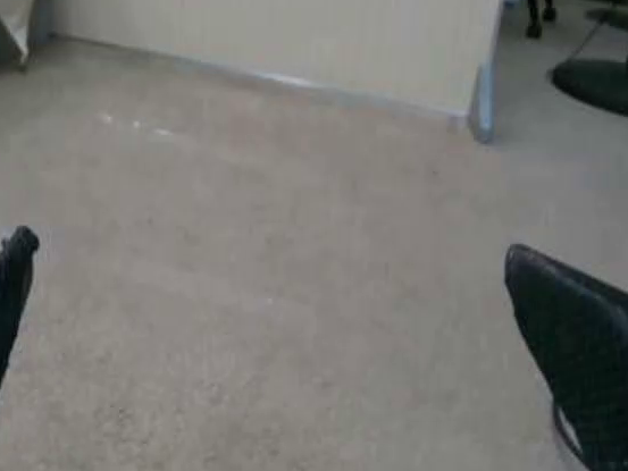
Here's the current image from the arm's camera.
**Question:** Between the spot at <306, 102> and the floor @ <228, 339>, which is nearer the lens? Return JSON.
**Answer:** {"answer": "floor @ <228, 339>"}

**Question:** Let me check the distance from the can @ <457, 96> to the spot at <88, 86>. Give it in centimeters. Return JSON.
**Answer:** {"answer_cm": null}

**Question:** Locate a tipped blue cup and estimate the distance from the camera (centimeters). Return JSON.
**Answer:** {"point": null, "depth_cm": null}

